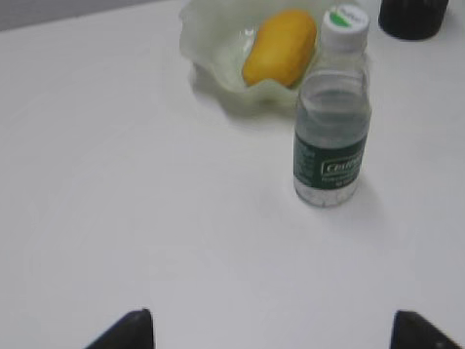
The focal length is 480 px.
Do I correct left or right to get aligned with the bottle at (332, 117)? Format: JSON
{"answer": "right"}

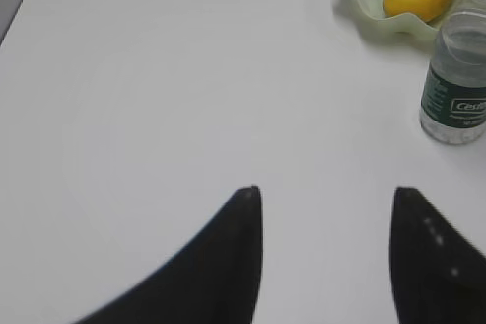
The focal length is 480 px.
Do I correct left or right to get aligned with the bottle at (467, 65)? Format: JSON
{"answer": "right"}

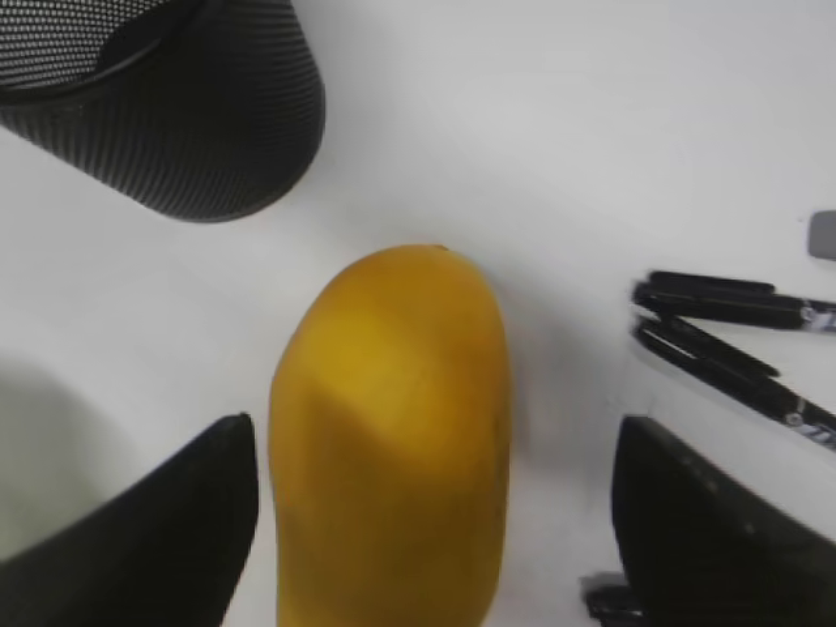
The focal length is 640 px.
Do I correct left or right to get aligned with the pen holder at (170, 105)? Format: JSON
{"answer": "left"}

